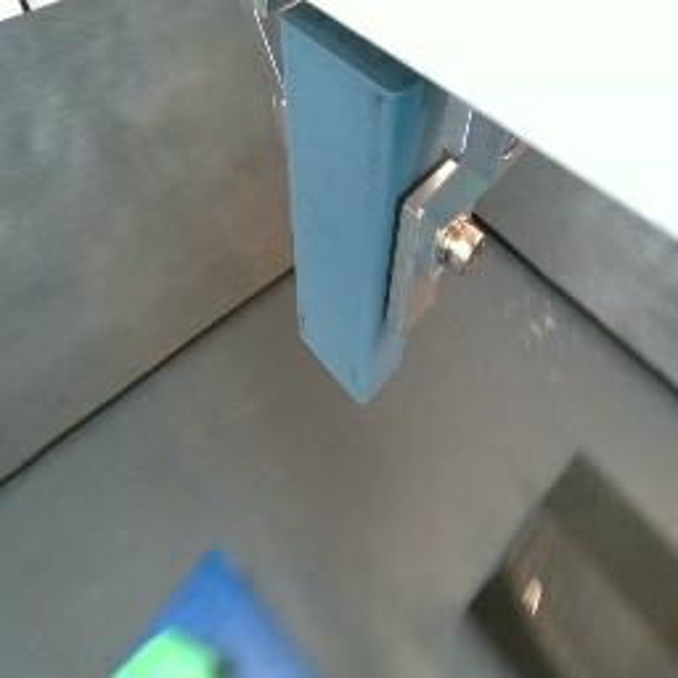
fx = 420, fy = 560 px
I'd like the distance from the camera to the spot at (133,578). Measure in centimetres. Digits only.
26.9
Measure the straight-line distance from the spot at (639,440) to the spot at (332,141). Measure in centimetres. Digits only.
32.8
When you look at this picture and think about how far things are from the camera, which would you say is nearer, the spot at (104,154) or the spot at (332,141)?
spot at (332,141)
